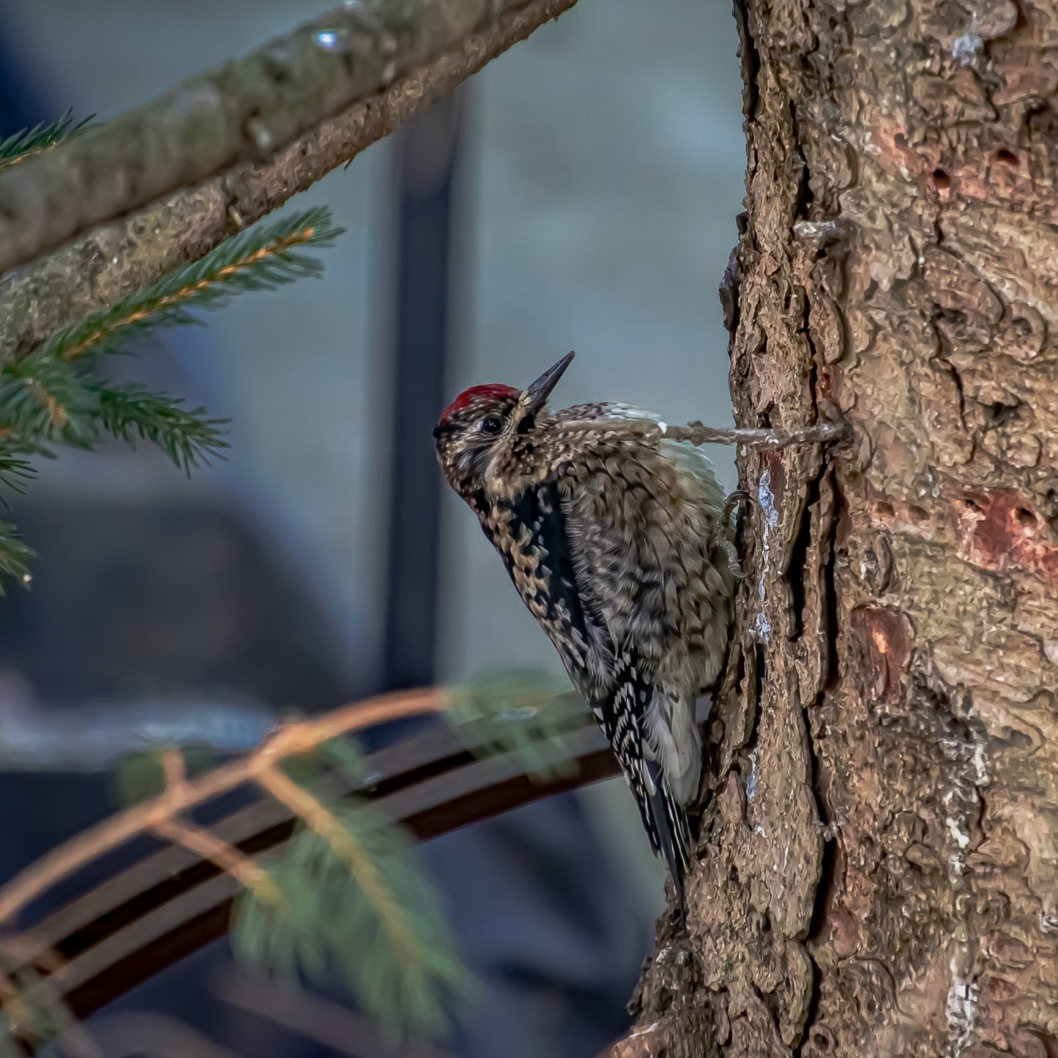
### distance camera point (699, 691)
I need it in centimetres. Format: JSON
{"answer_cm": 62.3}

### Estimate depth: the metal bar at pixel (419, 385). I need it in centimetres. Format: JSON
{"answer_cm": 97.5}

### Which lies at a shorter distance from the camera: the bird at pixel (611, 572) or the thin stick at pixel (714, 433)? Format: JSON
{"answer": "thin stick"}

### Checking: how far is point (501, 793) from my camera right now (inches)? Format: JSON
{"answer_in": 26.1}

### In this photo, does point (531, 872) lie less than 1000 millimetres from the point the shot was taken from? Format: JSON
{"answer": true}

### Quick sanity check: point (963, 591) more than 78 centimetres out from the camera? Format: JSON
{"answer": false}

